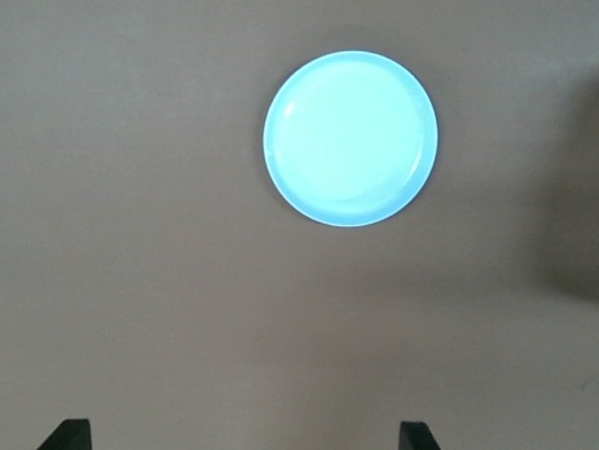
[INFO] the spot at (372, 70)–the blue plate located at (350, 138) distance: 2.9 inches
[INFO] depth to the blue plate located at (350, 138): 22.9 inches
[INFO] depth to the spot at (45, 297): 24.8 inches
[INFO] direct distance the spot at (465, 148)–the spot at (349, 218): 5.8 inches
